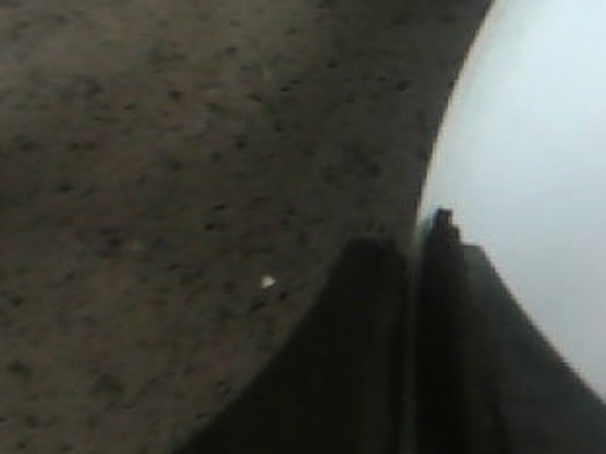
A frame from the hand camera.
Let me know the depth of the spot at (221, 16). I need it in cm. 18.9 centimeters.
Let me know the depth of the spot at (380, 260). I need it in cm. 11.5 centimeters.
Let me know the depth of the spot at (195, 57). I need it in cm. 18.8 centimeters.
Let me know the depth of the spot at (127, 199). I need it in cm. 18.7 centimeters.
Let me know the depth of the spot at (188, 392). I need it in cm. 18.8 centimeters.
